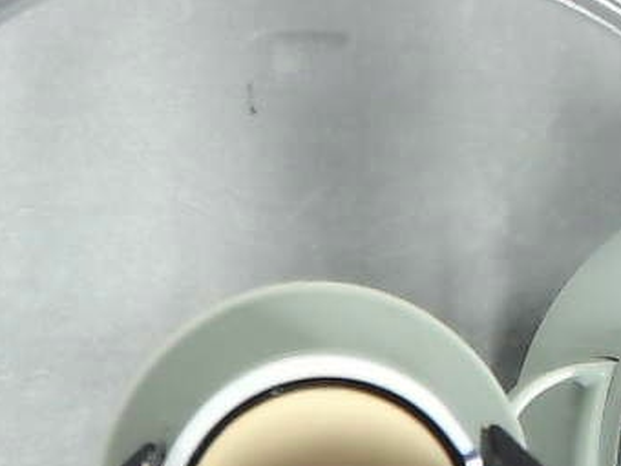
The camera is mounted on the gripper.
distance from camera to the spot at column 360, row 180? In inches, please.
15.8 in
distance from camera to the spot at column 48, row 373? In inches, please.
15.2 in
distance from camera to the spot at column 333, row 313? In inches, please.
5.3 in
